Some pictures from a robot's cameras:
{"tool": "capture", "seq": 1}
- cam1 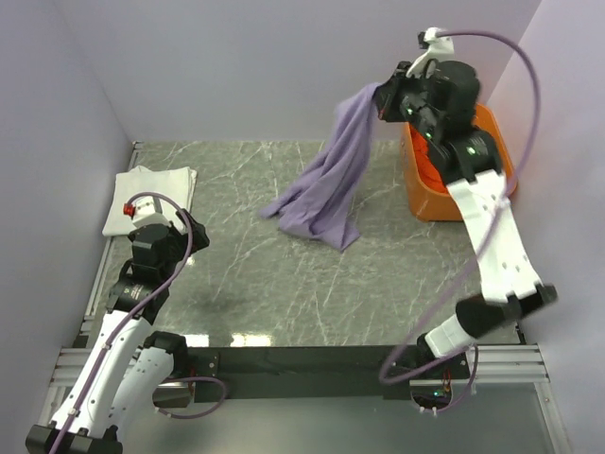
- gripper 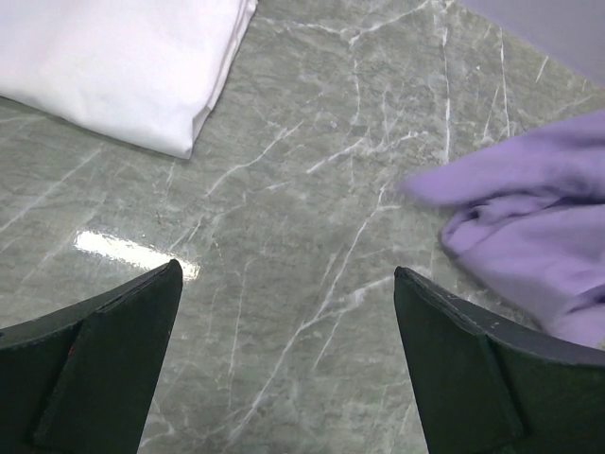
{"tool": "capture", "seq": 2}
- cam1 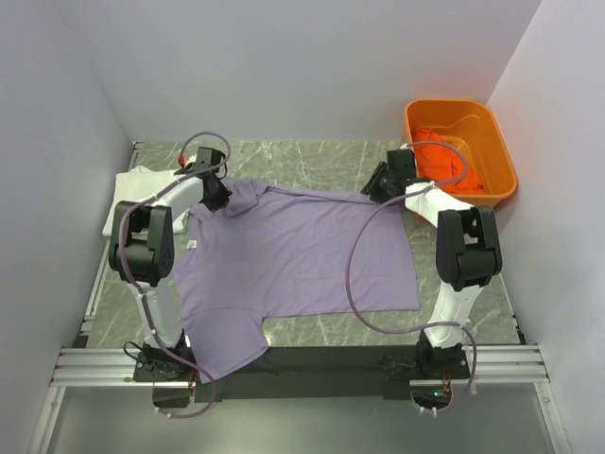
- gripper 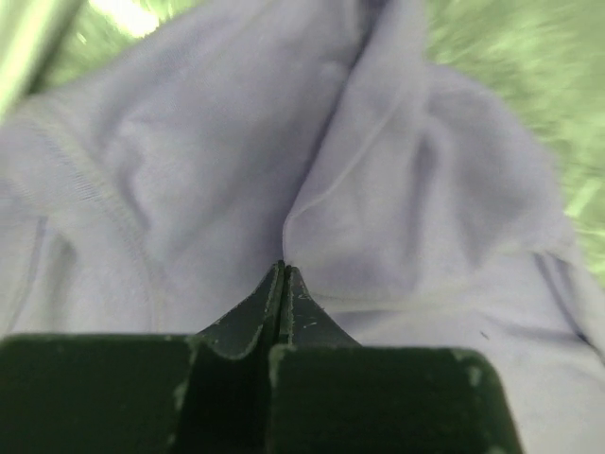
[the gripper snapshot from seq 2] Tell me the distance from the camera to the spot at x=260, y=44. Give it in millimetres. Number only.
139
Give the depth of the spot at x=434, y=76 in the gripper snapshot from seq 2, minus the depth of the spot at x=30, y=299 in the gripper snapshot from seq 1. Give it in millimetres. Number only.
-107
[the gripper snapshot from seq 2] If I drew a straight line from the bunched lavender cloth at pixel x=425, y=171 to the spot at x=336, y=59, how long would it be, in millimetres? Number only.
64
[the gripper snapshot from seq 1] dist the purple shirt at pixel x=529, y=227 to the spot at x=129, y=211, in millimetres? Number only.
365
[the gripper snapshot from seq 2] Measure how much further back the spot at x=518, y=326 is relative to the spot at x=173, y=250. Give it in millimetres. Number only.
72
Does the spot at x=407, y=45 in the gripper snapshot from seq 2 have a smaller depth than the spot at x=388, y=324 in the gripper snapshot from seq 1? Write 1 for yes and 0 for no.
1
